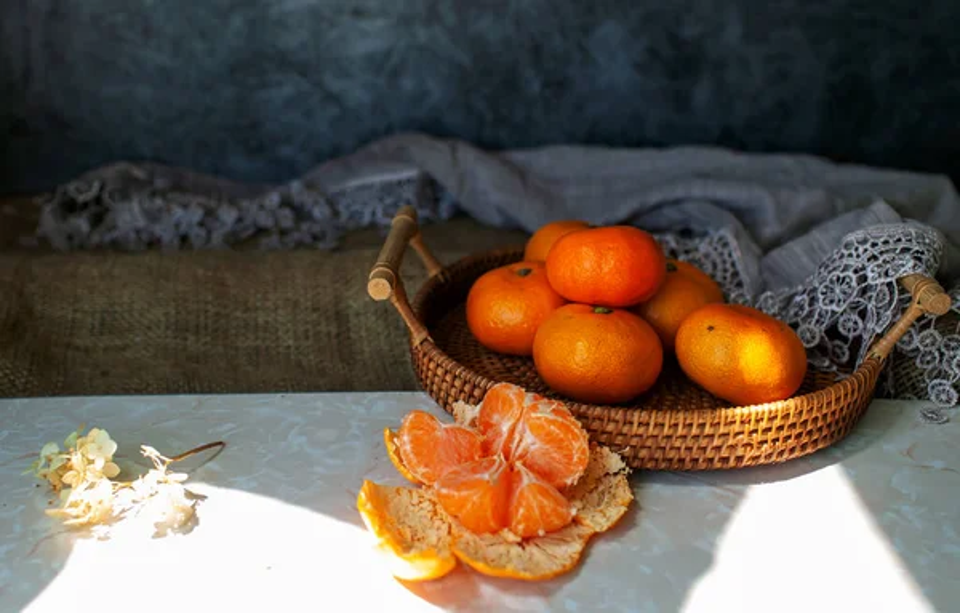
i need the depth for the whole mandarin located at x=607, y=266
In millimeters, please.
791

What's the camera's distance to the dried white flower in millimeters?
719

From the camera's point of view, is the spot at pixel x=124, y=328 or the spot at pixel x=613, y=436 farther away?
spot at pixel x=124, y=328

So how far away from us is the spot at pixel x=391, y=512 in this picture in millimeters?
706

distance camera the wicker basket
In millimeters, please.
747

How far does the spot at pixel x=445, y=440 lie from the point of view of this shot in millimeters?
729

